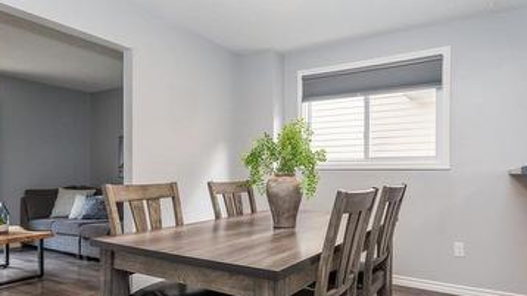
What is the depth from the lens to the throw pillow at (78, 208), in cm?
459.8
